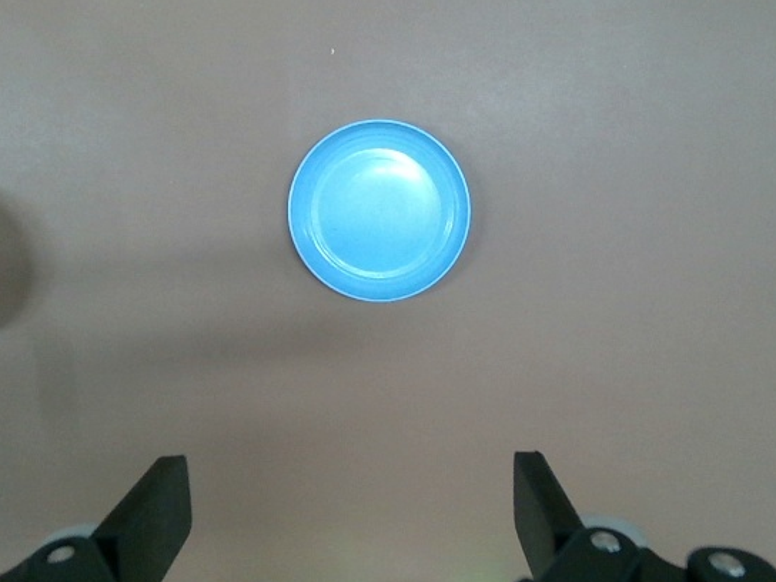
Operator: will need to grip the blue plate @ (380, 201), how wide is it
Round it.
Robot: 20 cm
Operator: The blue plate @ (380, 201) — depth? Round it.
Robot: 61 cm
